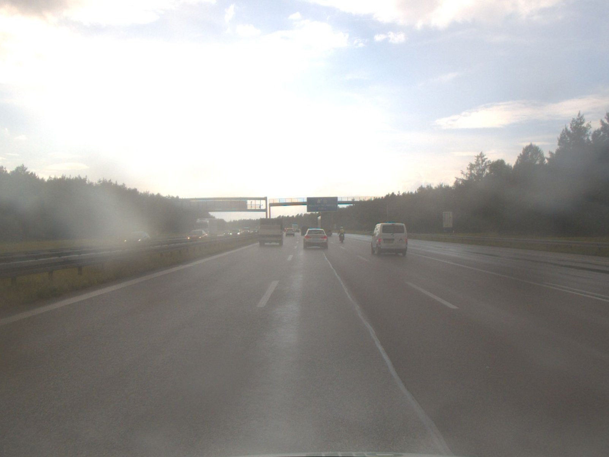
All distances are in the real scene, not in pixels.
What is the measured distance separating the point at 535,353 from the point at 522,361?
67cm

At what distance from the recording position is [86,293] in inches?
583

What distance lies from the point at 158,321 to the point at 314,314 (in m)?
2.79

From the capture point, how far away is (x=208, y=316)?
1080 centimetres

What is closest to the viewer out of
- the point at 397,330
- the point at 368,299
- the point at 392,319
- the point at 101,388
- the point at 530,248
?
the point at 101,388

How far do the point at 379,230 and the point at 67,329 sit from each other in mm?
26696

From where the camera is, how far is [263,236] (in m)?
52.1

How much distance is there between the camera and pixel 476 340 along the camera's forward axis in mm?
8506

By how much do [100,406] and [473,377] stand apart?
3692mm

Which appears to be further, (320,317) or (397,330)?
(320,317)

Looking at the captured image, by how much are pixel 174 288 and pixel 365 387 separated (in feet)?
35.2

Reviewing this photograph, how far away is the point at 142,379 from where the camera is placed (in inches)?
254

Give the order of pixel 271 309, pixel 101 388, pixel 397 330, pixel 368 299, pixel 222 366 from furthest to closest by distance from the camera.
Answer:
pixel 368 299 > pixel 271 309 > pixel 397 330 > pixel 222 366 > pixel 101 388

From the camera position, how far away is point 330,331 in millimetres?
9311

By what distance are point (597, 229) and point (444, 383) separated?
59789mm

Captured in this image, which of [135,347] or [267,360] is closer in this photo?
[267,360]

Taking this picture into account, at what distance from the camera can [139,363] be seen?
7136 millimetres

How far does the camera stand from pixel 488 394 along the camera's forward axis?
578cm

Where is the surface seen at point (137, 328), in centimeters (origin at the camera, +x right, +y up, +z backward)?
(-260, -148, -965)

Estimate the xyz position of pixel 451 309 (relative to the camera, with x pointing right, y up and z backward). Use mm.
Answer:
(2865, -1509, -11882)

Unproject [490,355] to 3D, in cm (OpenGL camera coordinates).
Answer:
(231, -150, -757)

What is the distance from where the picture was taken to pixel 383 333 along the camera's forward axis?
9.24 meters

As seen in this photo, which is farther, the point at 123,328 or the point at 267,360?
the point at 123,328
